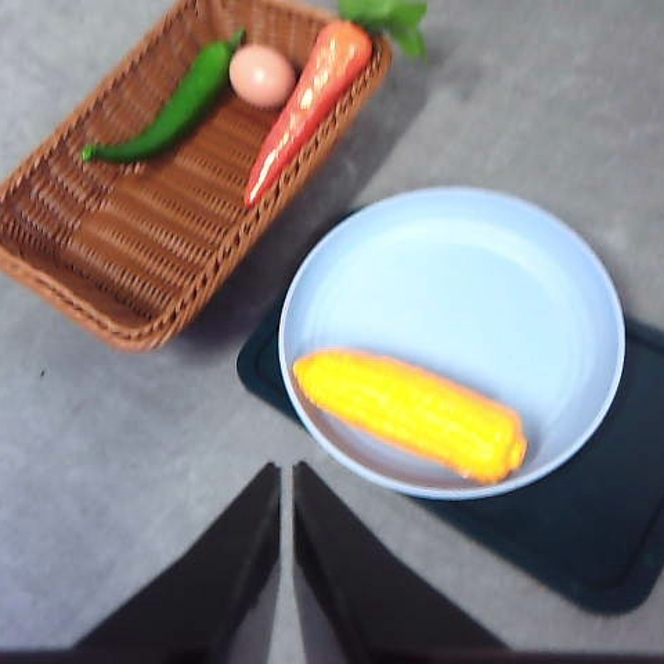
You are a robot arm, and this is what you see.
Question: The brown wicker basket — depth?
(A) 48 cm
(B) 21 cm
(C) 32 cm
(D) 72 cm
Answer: (A)

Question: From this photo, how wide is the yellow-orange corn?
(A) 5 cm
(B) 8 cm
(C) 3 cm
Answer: (A)

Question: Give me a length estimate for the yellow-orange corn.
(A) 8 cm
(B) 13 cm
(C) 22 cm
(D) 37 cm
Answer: (B)

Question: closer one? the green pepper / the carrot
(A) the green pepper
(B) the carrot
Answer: (B)

